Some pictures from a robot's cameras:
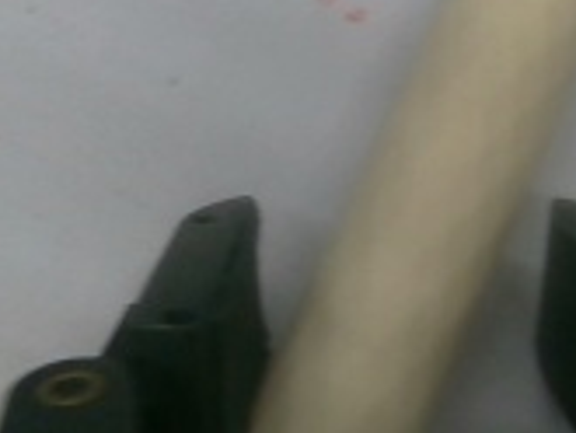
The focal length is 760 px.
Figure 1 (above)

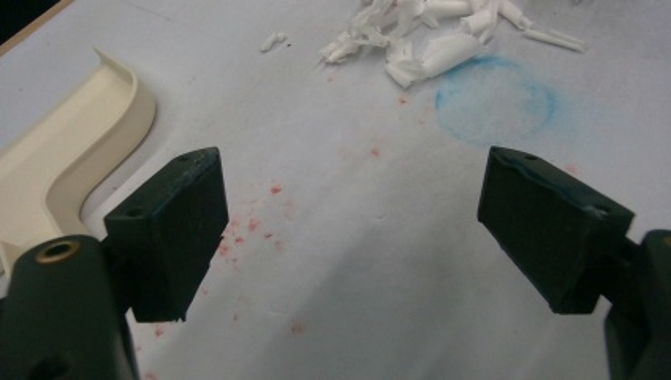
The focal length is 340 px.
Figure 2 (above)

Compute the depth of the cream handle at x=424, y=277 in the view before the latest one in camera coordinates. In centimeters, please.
About 8.8 cm
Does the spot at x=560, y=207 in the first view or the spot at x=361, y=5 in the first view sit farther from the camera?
The spot at x=361, y=5 in the first view
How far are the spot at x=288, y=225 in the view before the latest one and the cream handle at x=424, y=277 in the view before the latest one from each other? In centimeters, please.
About 3.3 cm
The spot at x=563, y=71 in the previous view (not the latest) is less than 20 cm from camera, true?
Yes
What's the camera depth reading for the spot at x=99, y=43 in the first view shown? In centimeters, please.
About 12.9 cm
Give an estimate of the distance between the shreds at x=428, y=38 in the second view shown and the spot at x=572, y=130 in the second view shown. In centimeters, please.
About 7.8 cm
